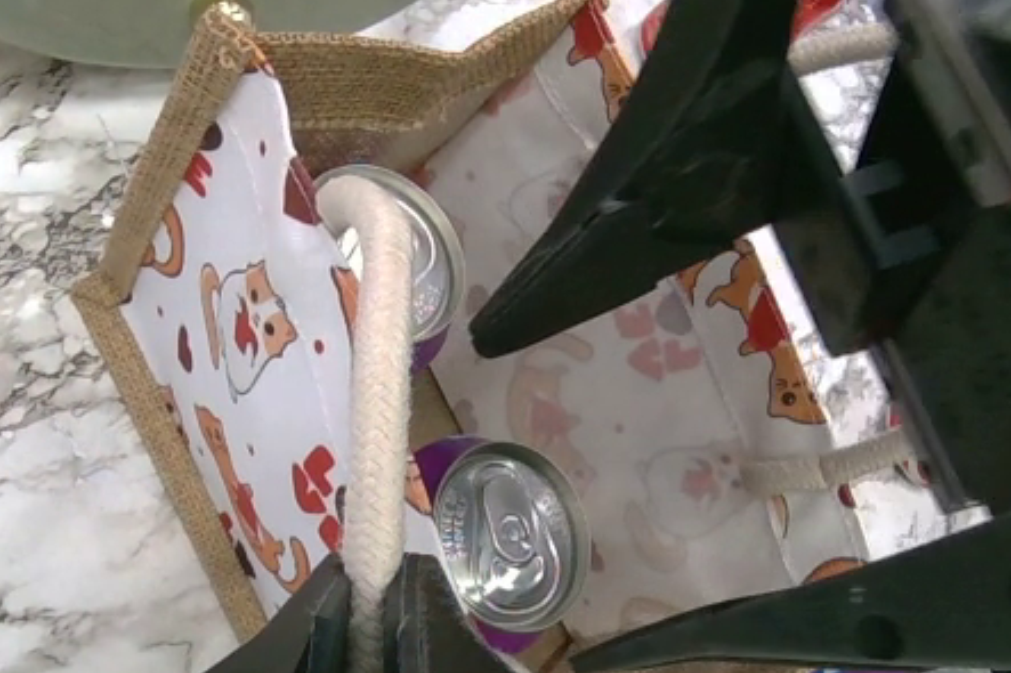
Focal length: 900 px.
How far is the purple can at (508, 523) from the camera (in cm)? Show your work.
Actual size: about 5.6 cm
Edges: (487, 440), (537, 634)
Size in pixels = sqrt((537 - 487)^2 + (634 - 440)^2) = 200 px
Distance from the camera = focal length * actual size / size in pixels = 900 * 5.6 / 200 = 25.2 cm
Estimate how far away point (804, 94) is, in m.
0.176
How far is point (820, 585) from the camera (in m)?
0.153
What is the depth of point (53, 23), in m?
0.288
